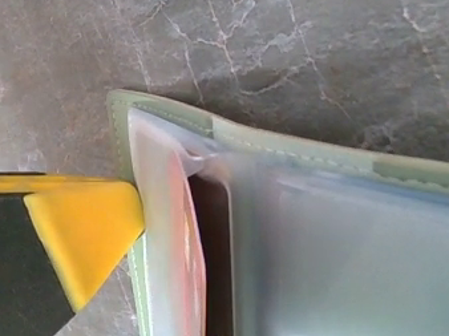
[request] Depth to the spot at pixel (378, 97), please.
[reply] 9.9 cm
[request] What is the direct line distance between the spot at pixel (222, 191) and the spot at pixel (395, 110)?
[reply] 4.7 cm
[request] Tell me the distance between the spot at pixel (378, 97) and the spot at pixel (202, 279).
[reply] 5.7 cm
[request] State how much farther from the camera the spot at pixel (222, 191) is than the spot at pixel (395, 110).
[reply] 3.0 cm
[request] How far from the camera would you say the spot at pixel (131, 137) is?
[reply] 16.3 cm
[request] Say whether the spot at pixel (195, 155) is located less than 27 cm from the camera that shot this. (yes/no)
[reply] Yes
